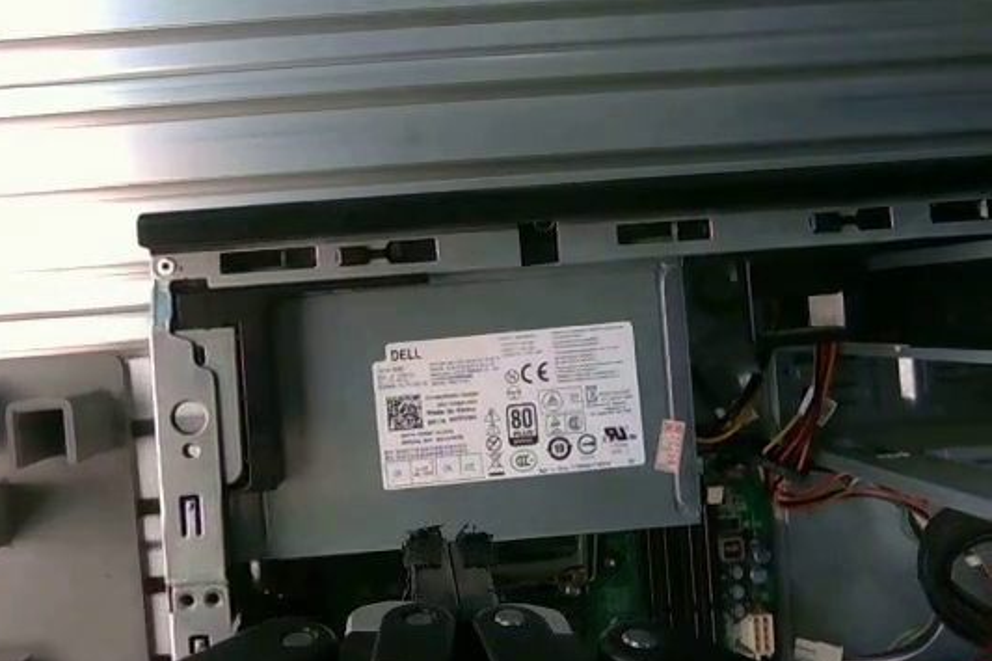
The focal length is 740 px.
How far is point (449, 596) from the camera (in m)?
0.134
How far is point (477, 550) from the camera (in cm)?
15.5
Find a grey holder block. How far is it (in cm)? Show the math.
Location: (75, 427)
Edge pixels: (7, 436), (120, 423)
Span in pixels = sqrt((120 - 7)**2 + (436 - 423)**2) = 114 px
Actual span ~ 5.2 cm
Depth = focal length * actual span / span in pixels = 740 * 5.2 / 114 = 33.8 cm
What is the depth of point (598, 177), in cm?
37.6
